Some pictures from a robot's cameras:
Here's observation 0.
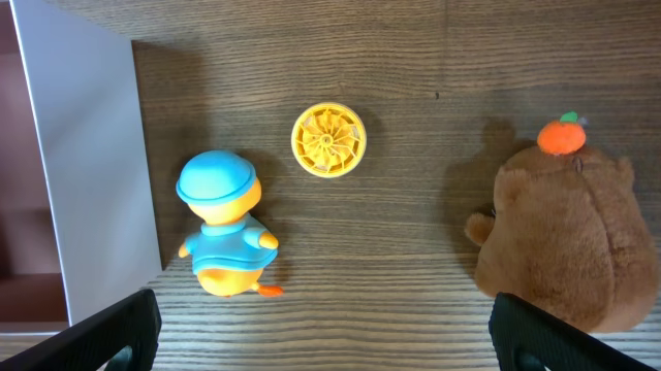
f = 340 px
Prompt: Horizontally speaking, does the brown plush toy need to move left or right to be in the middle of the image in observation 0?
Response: left

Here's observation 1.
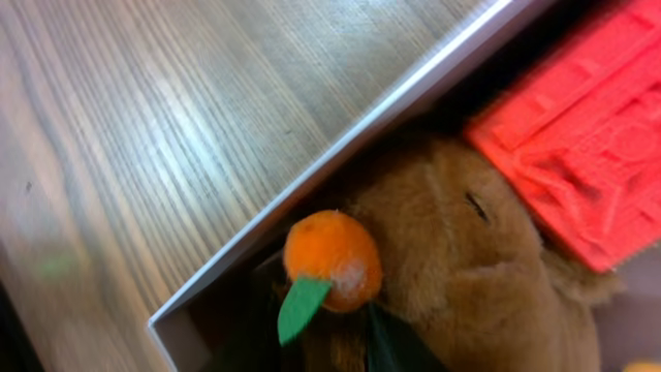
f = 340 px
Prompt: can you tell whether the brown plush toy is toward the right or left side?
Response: right

